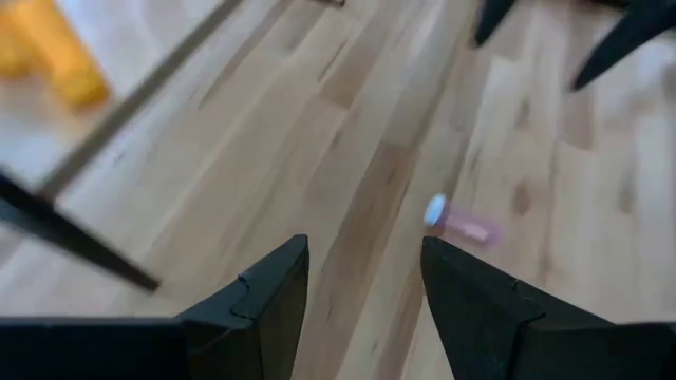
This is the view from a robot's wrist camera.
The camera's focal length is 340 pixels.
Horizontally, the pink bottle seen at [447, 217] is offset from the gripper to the right.
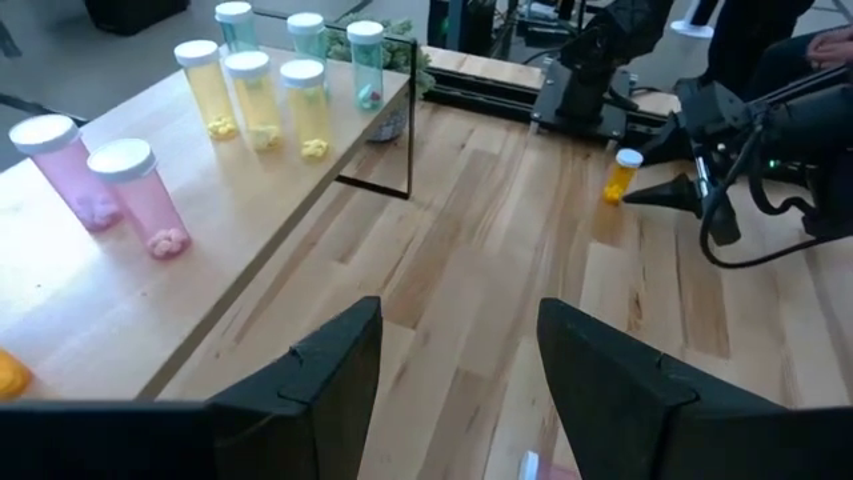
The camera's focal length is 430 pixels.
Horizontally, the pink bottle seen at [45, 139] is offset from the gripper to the left.
